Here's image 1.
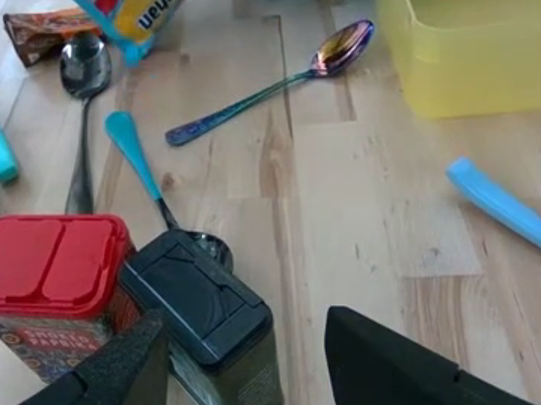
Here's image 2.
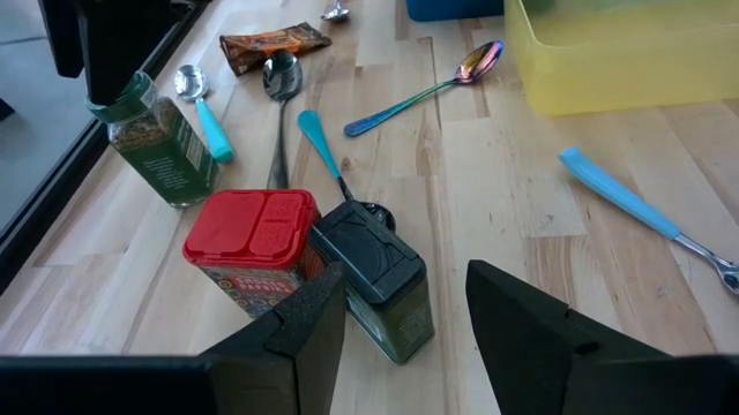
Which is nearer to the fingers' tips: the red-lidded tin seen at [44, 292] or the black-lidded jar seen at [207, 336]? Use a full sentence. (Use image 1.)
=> Given the red-lidded tin seen at [44, 292] and the black-lidded jar seen at [207, 336], the closer one to the gripper is the black-lidded jar.
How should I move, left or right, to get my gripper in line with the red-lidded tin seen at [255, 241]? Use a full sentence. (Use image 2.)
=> Aligning the TCP with the red-lidded tin seen at [255, 241] requires a shift to the left.
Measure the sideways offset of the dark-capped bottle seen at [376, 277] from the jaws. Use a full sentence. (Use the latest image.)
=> The TCP must translate sideways to align with the dark-capped bottle seen at [376, 277], by 0.9 cm to the left.
